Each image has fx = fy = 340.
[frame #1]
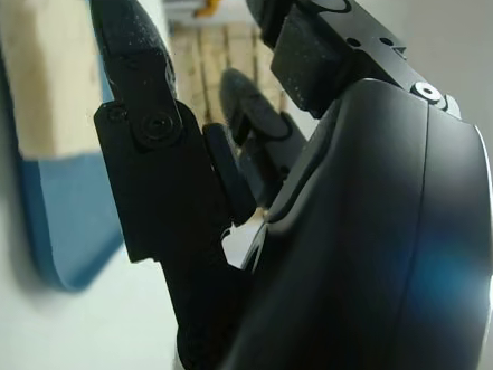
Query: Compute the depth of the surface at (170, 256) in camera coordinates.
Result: 73 mm
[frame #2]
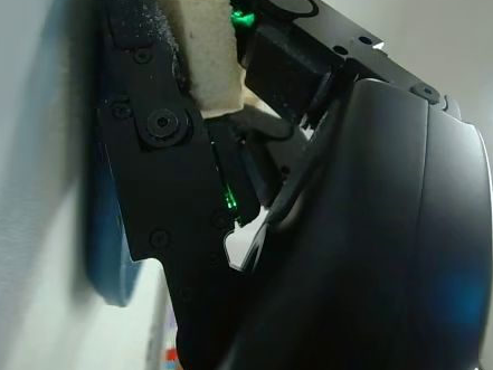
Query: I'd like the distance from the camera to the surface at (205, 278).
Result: 74 mm
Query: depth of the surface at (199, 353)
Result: 72 mm
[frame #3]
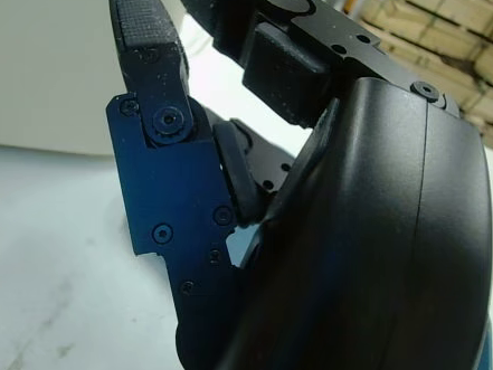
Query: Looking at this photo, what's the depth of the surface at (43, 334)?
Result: 155 mm
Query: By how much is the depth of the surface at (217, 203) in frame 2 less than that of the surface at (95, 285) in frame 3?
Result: 102 mm
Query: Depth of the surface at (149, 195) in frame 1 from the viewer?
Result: 75 mm
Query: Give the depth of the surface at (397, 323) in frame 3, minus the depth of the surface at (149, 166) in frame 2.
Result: -22 mm
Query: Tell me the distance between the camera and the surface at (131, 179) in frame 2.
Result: 76 mm
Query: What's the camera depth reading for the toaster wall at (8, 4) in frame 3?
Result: 161 mm
